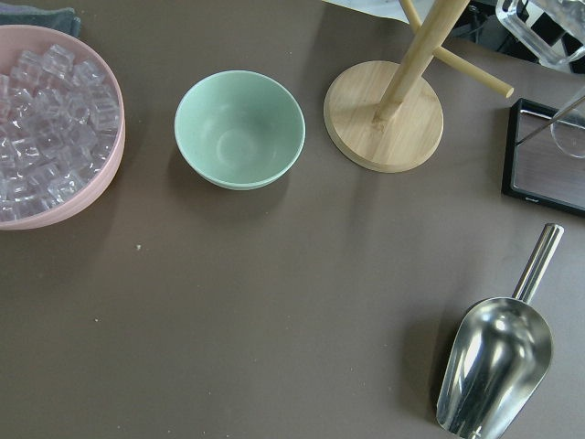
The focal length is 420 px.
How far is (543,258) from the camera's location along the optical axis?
0.441m

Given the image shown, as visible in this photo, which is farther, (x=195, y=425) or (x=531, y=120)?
(x=531, y=120)

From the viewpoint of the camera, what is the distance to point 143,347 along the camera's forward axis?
416 mm

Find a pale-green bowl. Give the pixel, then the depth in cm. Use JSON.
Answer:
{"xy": [239, 127], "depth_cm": 48.6}

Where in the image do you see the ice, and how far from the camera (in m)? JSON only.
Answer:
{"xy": [46, 127], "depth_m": 0.422}

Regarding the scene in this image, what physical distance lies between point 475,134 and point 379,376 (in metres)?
0.321

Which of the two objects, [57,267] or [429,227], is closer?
[57,267]

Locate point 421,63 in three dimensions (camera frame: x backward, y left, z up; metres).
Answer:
(-0.408, -0.124, 0.149)

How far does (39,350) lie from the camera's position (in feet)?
1.326

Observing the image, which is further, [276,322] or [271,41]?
[271,41]

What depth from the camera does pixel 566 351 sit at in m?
0.466

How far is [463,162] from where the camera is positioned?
1.715 ft

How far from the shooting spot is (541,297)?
0.482 m

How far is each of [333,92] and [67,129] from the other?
29.6cm

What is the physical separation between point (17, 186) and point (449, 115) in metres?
0.488

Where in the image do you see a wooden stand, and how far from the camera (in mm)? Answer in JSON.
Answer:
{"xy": [384, 114], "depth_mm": 500}

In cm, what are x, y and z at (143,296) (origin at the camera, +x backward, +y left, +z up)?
(-43.0, 15.2, -8.0)

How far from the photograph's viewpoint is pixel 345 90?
1.699ft

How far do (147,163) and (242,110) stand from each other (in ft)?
0.401

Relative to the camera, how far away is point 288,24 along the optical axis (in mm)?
551

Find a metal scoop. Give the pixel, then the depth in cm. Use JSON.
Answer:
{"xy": [494, 367], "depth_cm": 43.2}
